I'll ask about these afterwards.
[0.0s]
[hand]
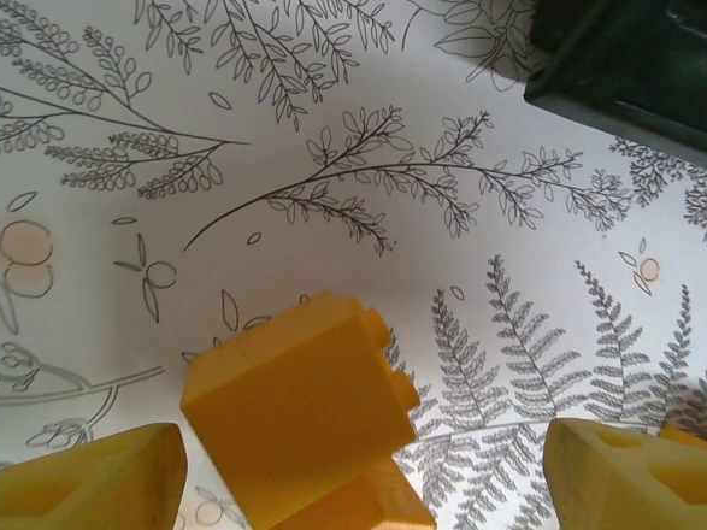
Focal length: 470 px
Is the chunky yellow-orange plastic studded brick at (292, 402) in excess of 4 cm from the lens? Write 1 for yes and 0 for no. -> 1
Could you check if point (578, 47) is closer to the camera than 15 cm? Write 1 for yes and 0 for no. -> 1
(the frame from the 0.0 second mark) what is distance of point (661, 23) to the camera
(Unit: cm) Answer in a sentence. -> The z-distance from the camera to point (661, 23) is 8.8 cm.
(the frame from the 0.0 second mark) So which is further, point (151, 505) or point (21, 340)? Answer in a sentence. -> Measured from the camera, the farther of point (151, 505) and point (21, 340) is point (21, 340).
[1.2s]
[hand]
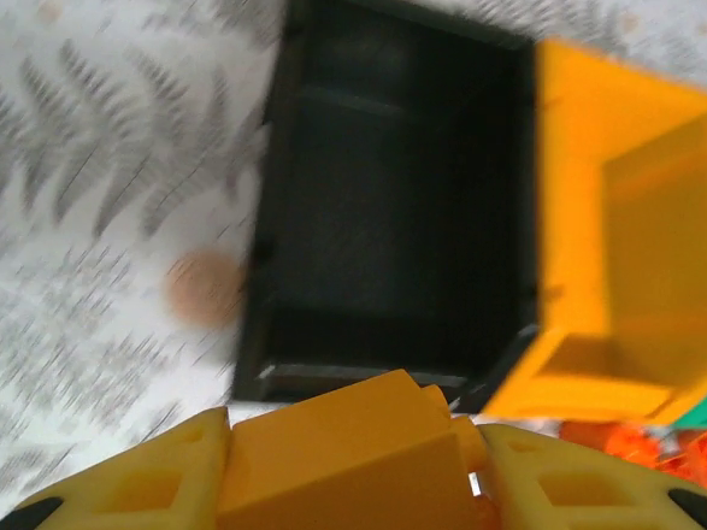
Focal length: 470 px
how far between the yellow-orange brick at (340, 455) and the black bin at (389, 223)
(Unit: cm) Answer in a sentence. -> Going straight from the yellow-orange brick at (340, 455) to the black bin at (389, 223) covers 20.2 cm.
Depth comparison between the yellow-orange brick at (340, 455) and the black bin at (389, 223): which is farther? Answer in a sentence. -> From the camera's viewpoint, the farther of the yellow-orange brick at (340, 455) and the black bin at (389, 223) is the black bin.
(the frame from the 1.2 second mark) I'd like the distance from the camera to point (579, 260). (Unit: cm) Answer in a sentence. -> Point (579, 260) appears at a camera distance of 29.6 cm.
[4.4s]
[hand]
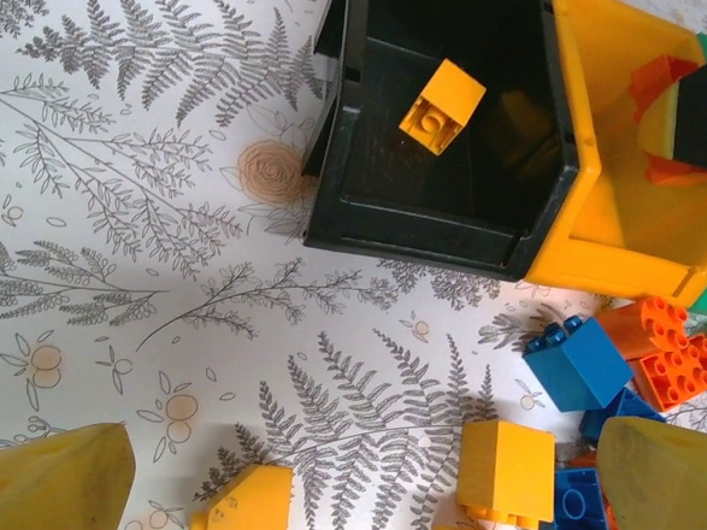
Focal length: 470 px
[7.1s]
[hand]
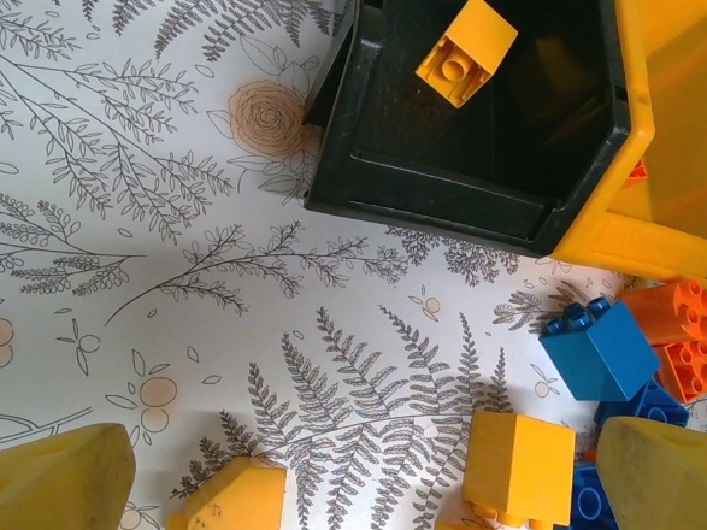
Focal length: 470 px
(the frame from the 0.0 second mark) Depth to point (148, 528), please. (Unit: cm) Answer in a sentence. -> Point (148, 528) is at a depth of 7.8 cm.
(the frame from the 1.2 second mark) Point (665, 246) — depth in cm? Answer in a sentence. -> Relative to the camera, point (665, 246) sits at a depth of 26.7 cm.
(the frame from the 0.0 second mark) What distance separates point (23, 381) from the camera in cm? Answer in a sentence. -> The distance between the lens and point (23, 381) is 10.7 cm.
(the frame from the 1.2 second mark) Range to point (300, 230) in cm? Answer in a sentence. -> From the lens, point (300, 230) is about 24.8 cm away.
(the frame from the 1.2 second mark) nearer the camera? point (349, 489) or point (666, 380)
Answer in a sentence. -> Looking at point (349, 489) and point (666, 380), the camera sits closer to point (349, 489).
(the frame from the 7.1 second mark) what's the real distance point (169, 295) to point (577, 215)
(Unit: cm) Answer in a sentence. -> Measured in 3D, the distance from point (169, 295) to point (577, 215) is 17.9 cm.
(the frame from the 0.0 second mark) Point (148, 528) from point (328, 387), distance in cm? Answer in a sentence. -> Going straight from point (148, 528) to point (328, 387) covers 3.9 cm.
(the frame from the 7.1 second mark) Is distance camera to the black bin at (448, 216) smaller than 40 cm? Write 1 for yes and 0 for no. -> 1
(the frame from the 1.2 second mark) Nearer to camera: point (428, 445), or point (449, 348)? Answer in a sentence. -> Out of point (428, 445) and point (449, 348), closest to the camera is point (428, 445).
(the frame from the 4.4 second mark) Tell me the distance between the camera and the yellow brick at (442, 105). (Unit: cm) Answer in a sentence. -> The yellow brick at (442, 105) appears at a camera distance of 26.9 cm.
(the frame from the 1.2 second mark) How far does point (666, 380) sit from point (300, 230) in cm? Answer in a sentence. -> Measured point to point, point (300, 230) and point (666, 380) are 21.6 cm apart.
